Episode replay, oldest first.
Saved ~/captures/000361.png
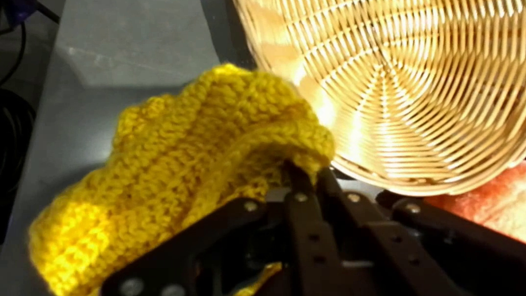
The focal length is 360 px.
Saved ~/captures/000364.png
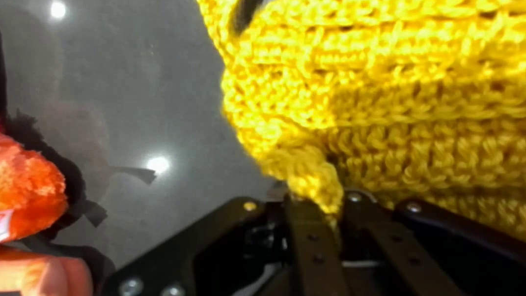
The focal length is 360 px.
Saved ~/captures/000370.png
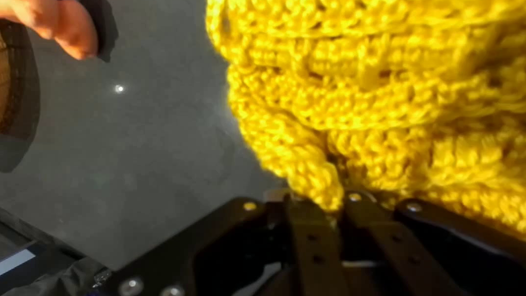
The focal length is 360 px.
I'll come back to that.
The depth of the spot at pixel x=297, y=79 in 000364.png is 15 centimeters.
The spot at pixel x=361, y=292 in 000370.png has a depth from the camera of 9 centimeters.
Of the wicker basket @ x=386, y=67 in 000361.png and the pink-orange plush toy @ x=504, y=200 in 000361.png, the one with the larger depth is the wicker basket.
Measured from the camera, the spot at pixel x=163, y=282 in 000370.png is 9 centimeters away.
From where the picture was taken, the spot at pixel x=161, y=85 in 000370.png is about 21 centimeters away.
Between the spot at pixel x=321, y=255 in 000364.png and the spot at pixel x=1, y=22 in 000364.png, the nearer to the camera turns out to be the spot at pixel x=321, y=255 in 000364.png.
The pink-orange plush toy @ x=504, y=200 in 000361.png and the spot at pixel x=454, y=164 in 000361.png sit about 3 centimeters from each other.
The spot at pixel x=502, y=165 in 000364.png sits 13 centimeters from the camera.
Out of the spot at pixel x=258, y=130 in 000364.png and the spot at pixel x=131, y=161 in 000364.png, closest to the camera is the spot at pixel x=258, y=130 in 000364.png.
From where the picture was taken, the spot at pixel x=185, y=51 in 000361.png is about 22 centimeters away.
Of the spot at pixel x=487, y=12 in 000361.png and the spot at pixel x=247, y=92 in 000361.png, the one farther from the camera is the spot at pixel x=487, y=12 in 000361.png.
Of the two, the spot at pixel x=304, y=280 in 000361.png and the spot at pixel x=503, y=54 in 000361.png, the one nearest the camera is the spot at pixel x=304, y=280 in 000361.png.
